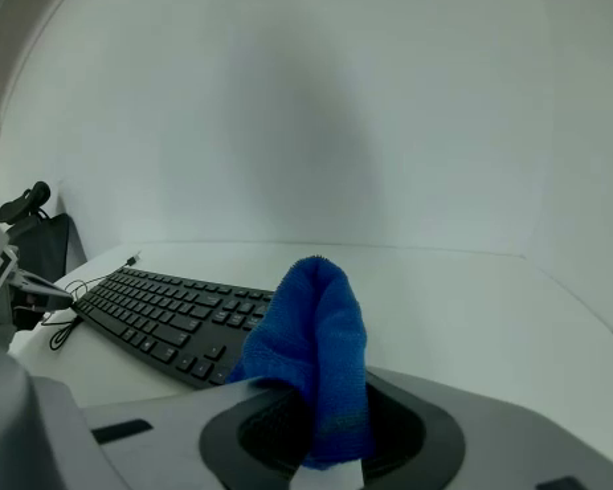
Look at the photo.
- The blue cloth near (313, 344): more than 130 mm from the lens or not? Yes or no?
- no
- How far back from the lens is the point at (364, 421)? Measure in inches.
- around 2.5 in
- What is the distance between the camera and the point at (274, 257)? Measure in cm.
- around 36.1 cm
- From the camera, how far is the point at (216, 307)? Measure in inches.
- around 8.3 in
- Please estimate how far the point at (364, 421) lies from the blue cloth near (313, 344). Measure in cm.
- around 4.1 cm
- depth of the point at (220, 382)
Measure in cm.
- around 13.1 cm
